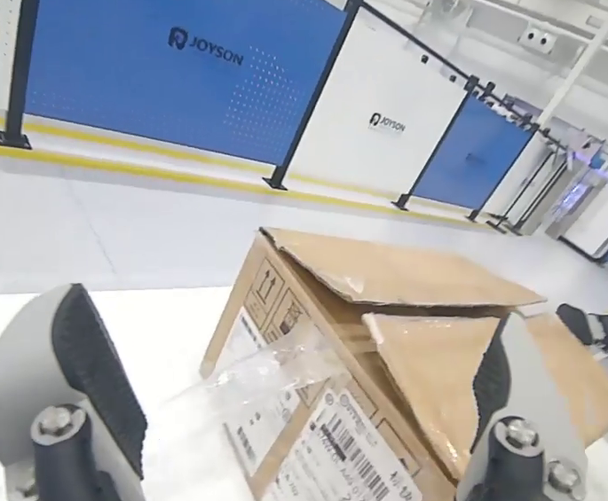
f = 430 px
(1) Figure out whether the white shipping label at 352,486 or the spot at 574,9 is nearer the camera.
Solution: the white shipping label at 352,486
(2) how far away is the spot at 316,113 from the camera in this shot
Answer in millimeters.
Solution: 2680 mm
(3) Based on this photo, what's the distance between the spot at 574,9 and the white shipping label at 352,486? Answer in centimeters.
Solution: 837.9 cm
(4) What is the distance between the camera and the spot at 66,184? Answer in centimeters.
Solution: 173.8 cm
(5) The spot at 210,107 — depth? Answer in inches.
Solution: 88.9 in
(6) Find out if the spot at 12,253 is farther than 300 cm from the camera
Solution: nope
